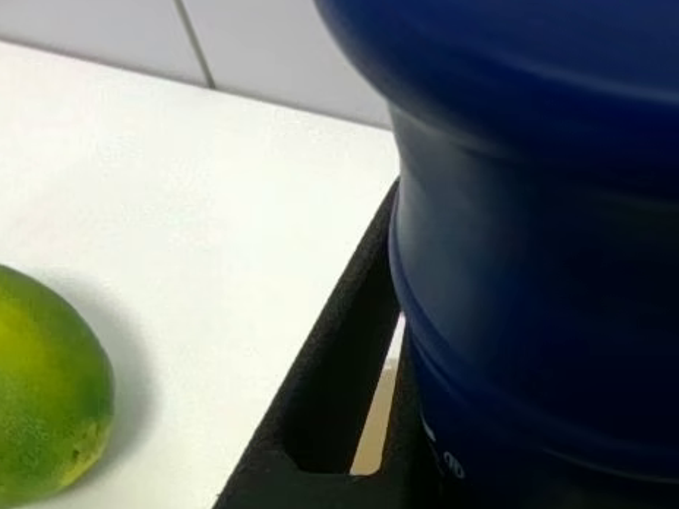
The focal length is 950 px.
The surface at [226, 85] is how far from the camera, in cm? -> 39.6 cm.
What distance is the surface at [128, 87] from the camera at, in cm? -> 41.0 cm.
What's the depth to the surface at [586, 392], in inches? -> 2.8 in.
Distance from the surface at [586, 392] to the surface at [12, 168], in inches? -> 13.8 in.
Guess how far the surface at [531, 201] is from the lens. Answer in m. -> 0.061 m.
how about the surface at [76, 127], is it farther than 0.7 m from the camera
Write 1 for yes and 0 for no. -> 0
